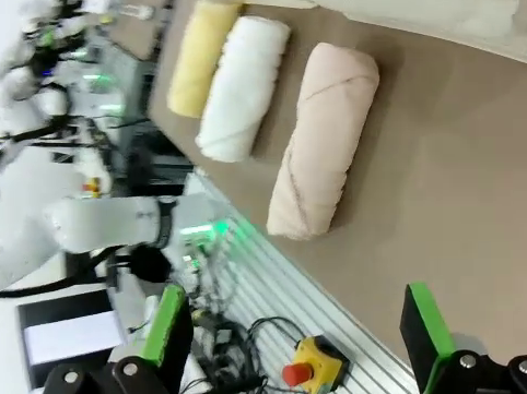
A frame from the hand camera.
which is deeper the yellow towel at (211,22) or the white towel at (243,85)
The yellow towel is the farther one.

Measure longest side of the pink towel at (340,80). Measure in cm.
I make the pink towel at (340,80) about 20.9 centimetres.

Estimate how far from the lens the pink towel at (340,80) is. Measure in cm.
The pink towel at (340,80) sits about 37.8 centimetres away.

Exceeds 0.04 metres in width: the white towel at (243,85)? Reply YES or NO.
YES

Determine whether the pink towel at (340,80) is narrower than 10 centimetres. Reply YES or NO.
YES

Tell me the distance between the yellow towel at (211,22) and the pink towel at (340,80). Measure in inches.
About 13.8 inches, straight-line.

